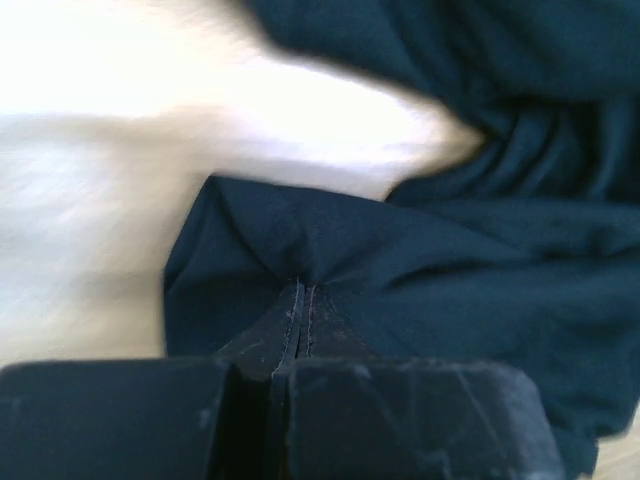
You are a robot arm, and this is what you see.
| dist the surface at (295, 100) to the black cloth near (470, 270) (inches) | 4.3 |
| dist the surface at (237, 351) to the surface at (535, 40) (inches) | 5.1 |
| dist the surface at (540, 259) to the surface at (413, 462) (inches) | 7.6 |
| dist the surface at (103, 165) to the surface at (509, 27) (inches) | 5.7 |
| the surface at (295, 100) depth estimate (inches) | 6.1 |
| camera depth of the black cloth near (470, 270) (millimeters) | 181 |
